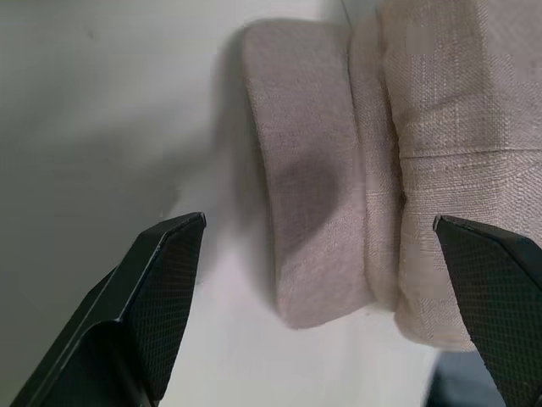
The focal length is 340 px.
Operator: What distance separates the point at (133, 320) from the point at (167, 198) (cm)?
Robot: 5.9 cm.
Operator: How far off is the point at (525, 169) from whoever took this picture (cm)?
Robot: 11.1 cm.
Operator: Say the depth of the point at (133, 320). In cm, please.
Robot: 6.0 cm.
